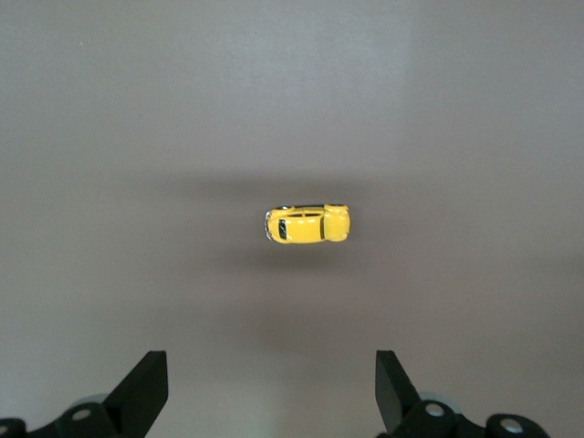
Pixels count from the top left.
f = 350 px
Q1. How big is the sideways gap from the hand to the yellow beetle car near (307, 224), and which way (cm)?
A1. Right: 2.6 cm

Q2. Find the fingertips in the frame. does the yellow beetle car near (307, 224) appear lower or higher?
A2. Higher

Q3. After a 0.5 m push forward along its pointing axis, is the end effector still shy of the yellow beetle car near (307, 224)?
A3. No

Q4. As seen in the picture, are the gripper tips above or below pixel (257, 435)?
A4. Above

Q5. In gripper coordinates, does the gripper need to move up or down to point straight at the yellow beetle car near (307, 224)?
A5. Up

